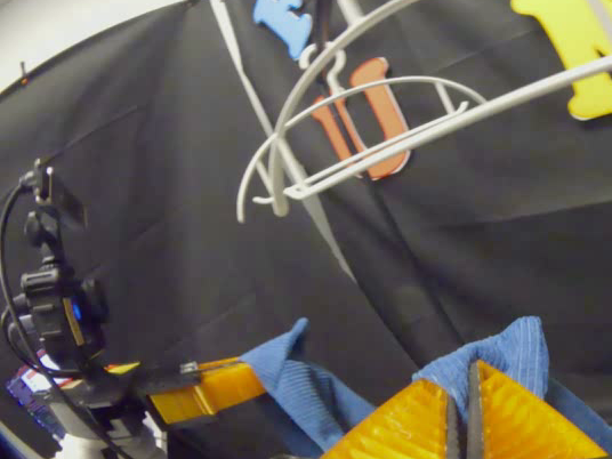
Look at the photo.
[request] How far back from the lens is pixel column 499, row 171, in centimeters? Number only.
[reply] 60
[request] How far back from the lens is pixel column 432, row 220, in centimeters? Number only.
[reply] 78
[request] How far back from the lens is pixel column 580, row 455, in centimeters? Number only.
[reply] 6
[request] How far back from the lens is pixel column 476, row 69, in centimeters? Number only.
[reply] 55
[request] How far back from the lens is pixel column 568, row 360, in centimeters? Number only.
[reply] 65
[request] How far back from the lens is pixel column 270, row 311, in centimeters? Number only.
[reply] 121
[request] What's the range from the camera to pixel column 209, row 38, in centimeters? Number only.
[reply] 102
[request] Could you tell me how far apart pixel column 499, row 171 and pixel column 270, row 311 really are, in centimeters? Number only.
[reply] 89
